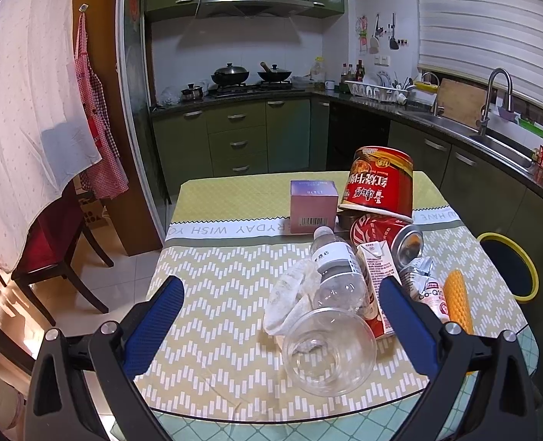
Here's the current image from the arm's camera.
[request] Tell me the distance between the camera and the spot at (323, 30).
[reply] 1.87 m from the camera.
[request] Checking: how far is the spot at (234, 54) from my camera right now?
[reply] The camera is 1.79 m from the spot at (234, 54).
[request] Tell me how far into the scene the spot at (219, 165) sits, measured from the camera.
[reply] That's 1.85 m.
